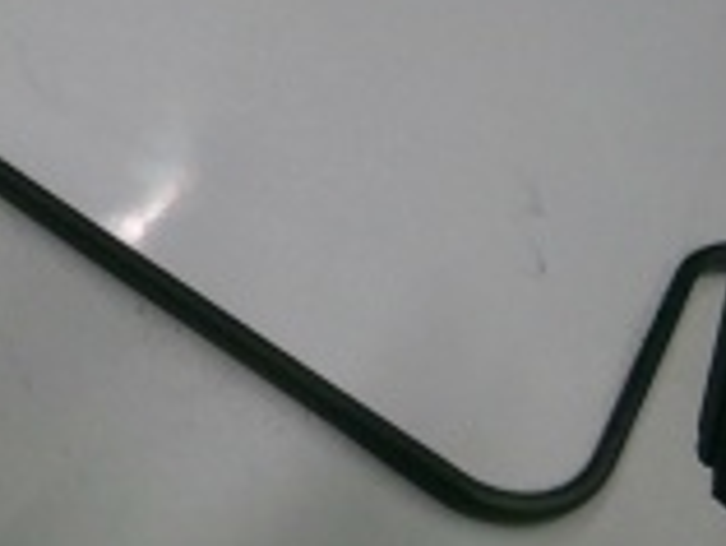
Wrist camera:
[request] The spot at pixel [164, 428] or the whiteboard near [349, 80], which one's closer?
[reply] spot at pixel [164, 428]
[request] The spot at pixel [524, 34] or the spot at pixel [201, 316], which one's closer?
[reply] spot at pixel [201, 316]
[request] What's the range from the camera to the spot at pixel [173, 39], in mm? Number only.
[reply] 196
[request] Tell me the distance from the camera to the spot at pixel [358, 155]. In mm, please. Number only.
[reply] 192
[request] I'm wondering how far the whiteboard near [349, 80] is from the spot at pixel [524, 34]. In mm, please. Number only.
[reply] 48
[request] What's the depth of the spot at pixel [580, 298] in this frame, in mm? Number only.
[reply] 186
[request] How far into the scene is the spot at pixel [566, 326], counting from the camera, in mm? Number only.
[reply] 181
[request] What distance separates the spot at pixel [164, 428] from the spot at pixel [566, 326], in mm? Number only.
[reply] 72
